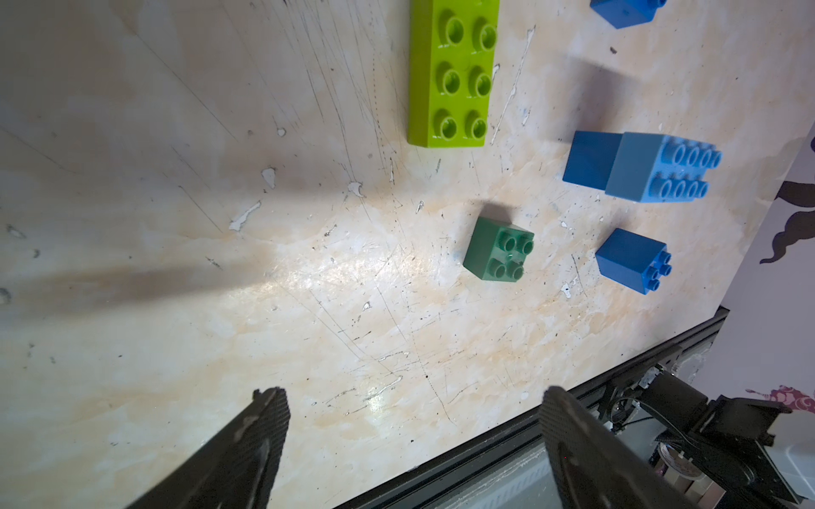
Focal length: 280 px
the blue square offset left or right of the fingertips ... 4 in to the right.
wrist-cam fingertip alignment to the lime brick ... 1 in to the right, 4 in up.
up-down alignment to the blue square, tool frame ... 2 in up.
